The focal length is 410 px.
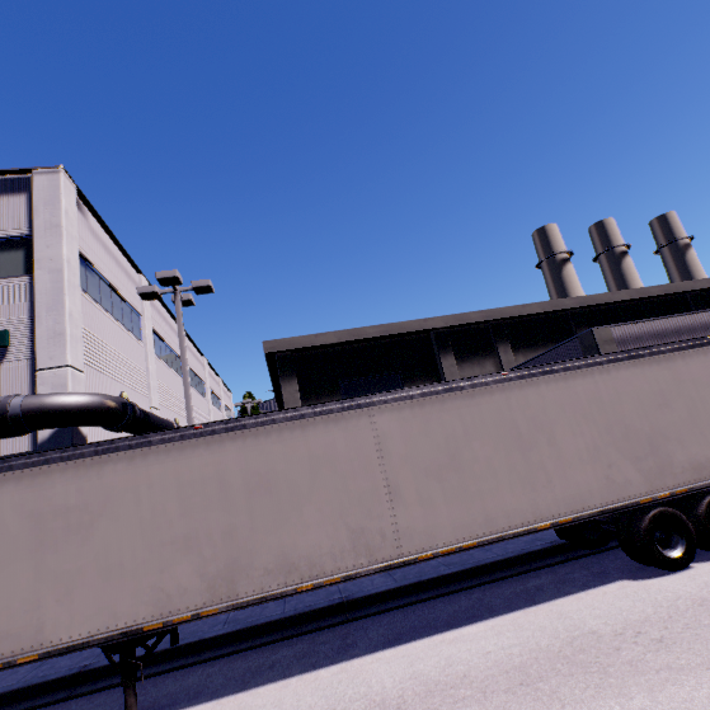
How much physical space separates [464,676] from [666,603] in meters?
3.40

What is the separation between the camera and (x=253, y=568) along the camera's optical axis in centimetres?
611

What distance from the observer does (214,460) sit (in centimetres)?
648

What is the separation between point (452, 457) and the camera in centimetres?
704

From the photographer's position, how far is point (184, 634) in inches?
323

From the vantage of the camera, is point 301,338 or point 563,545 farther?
point 301,338

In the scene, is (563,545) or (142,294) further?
(142,294)

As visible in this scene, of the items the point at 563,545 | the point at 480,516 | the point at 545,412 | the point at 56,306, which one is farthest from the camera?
the point at 56,306

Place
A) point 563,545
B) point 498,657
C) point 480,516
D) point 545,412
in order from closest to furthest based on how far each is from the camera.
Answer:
point 498,657, point 480,516, point 545,412, point 563,545

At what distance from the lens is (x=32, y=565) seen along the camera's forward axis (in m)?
5.72

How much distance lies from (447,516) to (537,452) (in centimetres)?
206

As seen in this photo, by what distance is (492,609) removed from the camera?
708cm

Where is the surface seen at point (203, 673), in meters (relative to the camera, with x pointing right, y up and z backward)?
(-2.61, -5.51, -6.81)

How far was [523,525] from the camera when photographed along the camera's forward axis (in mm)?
6873

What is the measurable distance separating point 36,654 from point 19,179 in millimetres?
15831

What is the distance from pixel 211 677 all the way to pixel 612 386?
8.91 meters

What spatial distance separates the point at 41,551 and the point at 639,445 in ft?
33.3

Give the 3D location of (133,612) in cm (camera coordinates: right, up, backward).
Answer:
(-319, -373, -573)

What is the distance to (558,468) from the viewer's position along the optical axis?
23.8 ft

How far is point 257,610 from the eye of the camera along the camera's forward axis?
8.85 m

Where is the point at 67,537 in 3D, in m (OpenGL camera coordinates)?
(-4.23, -2.71, -5.88)

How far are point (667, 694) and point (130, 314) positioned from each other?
2247 centimetres

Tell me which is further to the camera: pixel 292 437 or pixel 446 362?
pixel 446 362
